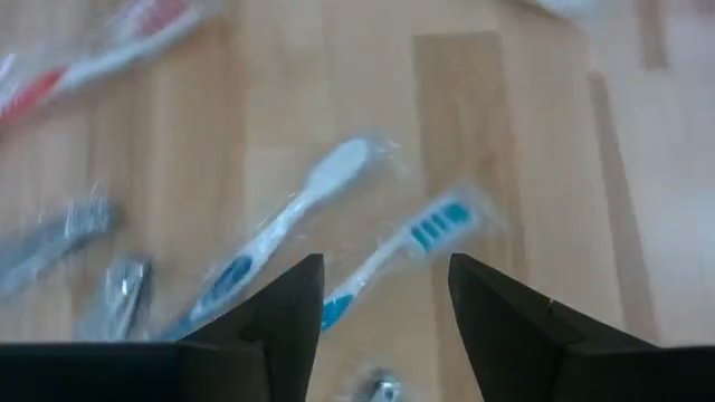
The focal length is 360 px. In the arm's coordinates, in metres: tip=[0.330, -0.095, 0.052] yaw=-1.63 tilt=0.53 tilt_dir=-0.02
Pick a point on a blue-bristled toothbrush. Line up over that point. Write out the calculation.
Blue-bristled toothbrush: at (419, 235)
Going straight down, the gripper lands at: (385, 268)
Offset right in the image: about 0.016 m
Offset up in the image: about 0.016 m
Image right, in the arm's axes = (cos(yaw), sin(yaw)) = (cos(-1.63), sin(-1.63)) = (-0.059, -0.998)
Image up, in the arm's axes = (-sin(yaw), cos(yaw)) = (0.998, -0.059)
Move = offset right * image right + offset up * image up = 0.016 * (-0.059, -0.998) + 0.016 * (0.998, -0.059) = (0.015, -0.017) m
Goal = tip + move = (0.330, -0.095) + (0.015, -0.017) = (0.345, -0.112) m
Length of the move = sqrt(0.015^2 + (-0.017)^2) = 0.023 m
Already lined up (within 0.02 m)? 0.023 >= 0.02, so no
